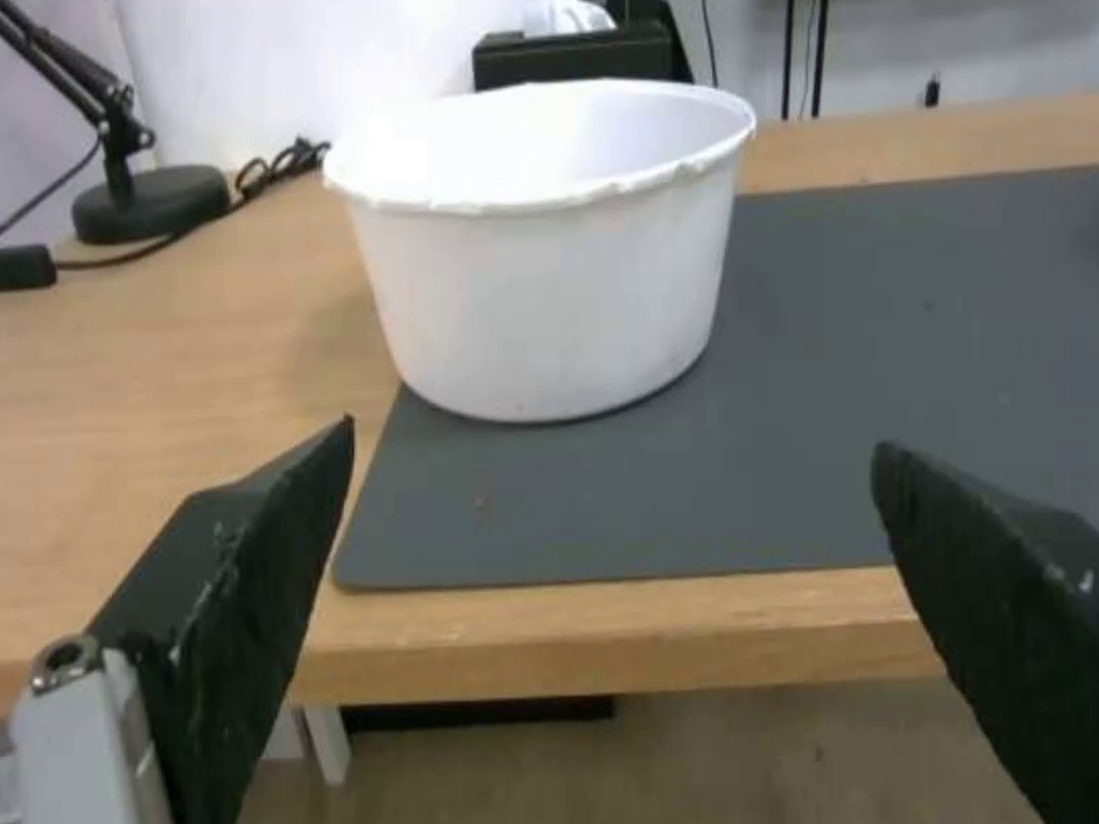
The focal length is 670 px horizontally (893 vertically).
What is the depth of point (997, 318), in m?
0.393
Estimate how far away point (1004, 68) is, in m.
2.837
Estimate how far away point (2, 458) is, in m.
0.379
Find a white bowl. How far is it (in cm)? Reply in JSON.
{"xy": [543, 225], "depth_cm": 28.3}
